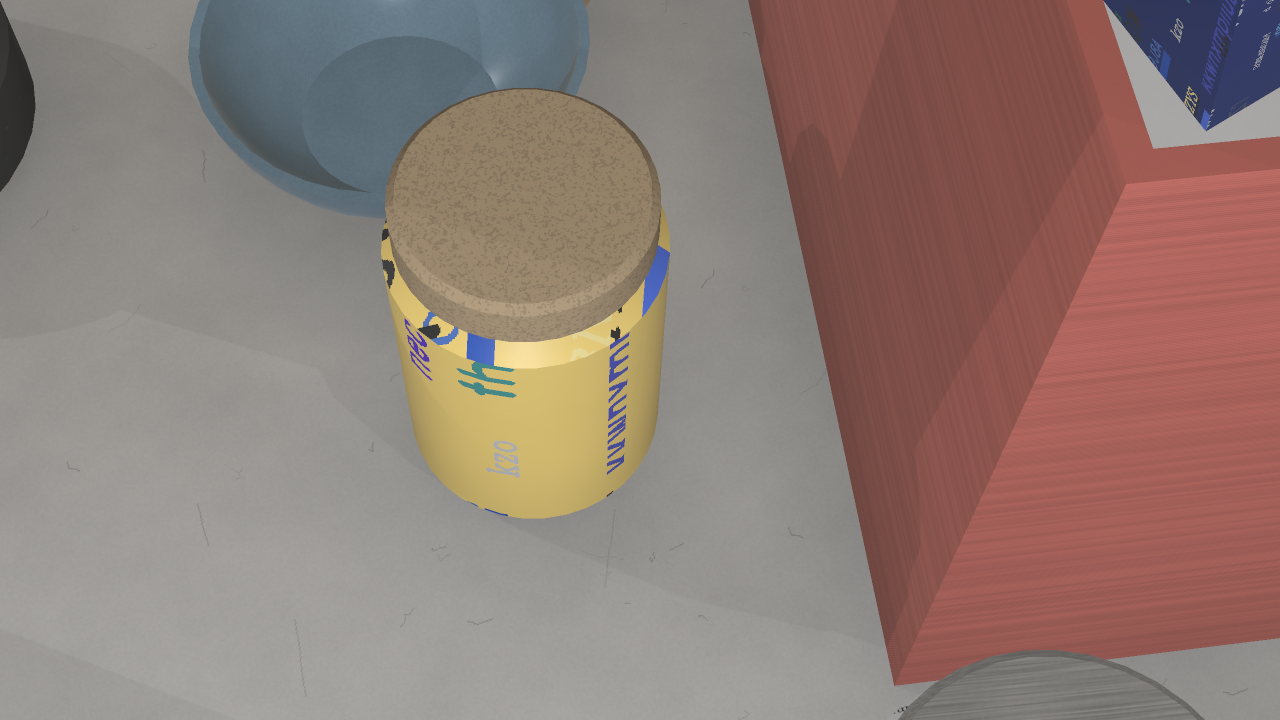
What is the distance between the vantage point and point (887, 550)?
437 mm

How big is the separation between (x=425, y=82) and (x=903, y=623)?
8.65 inches

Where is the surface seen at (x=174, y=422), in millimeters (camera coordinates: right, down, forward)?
(-125, 17, 477)

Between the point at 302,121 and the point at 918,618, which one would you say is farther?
the point at 302,121

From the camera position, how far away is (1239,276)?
28.3 centimetres

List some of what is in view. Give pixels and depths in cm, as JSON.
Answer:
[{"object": "jar", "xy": [528, 298], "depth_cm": 37.4}]

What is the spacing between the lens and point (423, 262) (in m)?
0.378

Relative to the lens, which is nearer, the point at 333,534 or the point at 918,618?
the point at 918,618

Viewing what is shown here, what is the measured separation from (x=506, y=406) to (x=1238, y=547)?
166 millimetres

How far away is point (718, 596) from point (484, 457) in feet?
0.240

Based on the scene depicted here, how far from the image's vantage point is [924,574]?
40.1 centimetres

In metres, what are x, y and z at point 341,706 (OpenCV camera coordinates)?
(-0.074, 0.086, 0.440)

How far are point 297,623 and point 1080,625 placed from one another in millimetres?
194

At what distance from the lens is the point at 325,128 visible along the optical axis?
52.1 cm

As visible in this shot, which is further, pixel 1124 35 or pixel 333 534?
pixel 333 534

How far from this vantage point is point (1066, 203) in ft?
0.919

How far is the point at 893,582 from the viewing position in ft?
1.425

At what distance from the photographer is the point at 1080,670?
31.7 cm
